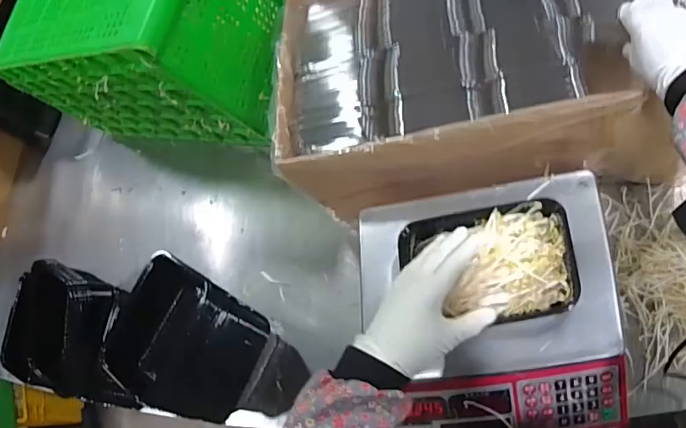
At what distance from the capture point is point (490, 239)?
19.64 inches

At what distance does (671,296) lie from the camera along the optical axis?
552 millimetres

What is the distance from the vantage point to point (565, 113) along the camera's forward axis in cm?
50.5

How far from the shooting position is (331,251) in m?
0.795

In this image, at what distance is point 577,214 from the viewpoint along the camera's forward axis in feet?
1.786

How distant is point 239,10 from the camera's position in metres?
0.743

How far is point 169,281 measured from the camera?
61.5 centimetres

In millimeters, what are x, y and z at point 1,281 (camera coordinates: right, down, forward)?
(-906, 192, 1148)

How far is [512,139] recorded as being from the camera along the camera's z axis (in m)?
0.537

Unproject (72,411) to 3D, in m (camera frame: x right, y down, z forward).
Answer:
(-1.041, 0.764, 1.686)

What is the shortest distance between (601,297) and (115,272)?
842 millimetres

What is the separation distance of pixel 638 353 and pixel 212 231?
0.700 meters

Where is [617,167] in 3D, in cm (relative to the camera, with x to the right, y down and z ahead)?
(34.0, -5.4, 58.0)

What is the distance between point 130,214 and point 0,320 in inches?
19.95

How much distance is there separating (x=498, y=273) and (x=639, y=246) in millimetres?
246

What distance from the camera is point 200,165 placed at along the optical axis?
974 mm
